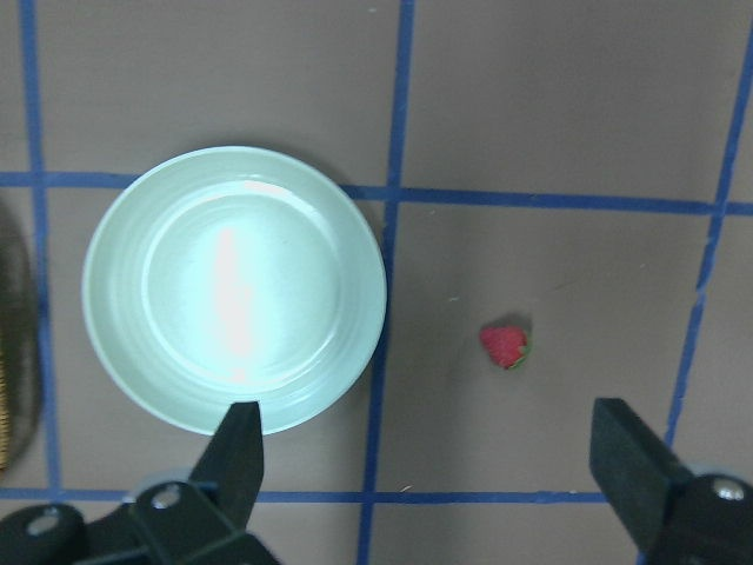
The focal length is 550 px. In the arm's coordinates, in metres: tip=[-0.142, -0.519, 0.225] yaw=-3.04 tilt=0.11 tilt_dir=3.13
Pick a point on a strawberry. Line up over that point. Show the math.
Strawberry: at (506, 344)
Where the gripper would land: (373, 269)
Offset right in the picture ≈ 0.094 m
Offset up in the picture ≈ -0.058 m
Picture right, in the arm's axes = (cos(yaw), sin(yaw)) = (cos(-3.04), sin(-3.04)) = (-0.995, -0.101)
Picture up, in the arm's axes = (-sin(yaw), cos(yaw)) = (0.101, -0.995)
Move = offset right · picture right + offset up · picture up = 0.094 · (-0.995, -0.101) + (-0.058) · (0.101, -0.995) = (-0.099, 0.048) m
Target = tip + move = (-0.142, -0.519) + (-0.099, 0.048) = (-0.241, -0.471) m
Distance to move = √((-0.099)² + 0.048²) = 0.110 m
Already lined up (within 0.02 m)? 0.110 ≥ 0.02, so no
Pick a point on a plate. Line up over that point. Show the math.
Plate: at (233, 287)
Where the gripper would land: (373, 269)
Offset right in the picture ≈ -0.097 m
Offset up in the picture ≈ -0.013 m
Picture right, in the arm's axes = (cos(yaw), sin(yaw)) = (cos(-3.04), sin(-3.04)) = (-0.995, -0.101)
Picture up, in the arm's axes = (-sin(yaw), cos(yaw)) = (0.101, -0.995)
Move = offset right · picture right + offset up · picture up = -0.097 · (-0.995, -0.101) + (-0.013) · (0.101, -0.995) = (0.095, 0.023) m
Target = tip + move = (-0.142, -0.519) + (0.095, 0.023) = (-0.047, -0.496) m
Distance to move = √(0.095² + 0.023²) = 0.098 m
Already lined up (within 0.02 m)? 0.098 ≥ 0.02, so no
